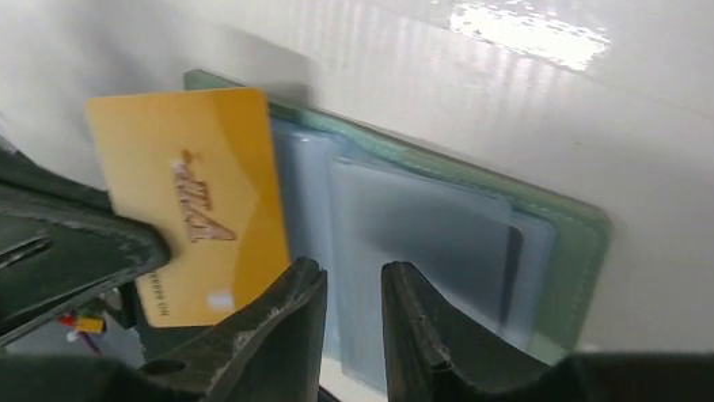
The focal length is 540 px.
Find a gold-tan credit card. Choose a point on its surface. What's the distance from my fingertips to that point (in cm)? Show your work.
Where the fingertips would meet: at (352, 269), depth ≈ 14.9 cm
Gold-tan credit card: at (185, 155), depth ≈ 16.4 cm
Forward = object depth − fingertip depth = 16.4 − 14.9 = 1.5 cm
Right of the fingertips ≈ -5.2 cm
Down from the fingertips ≈ -3.3 cm
Total distance = √(forward² + right² + down²) = √(1.5² + (-5.2)² + (-3.3)²) = 6.3 cm
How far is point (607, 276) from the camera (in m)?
0.13
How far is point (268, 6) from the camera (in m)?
0.16
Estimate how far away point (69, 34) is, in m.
0.25
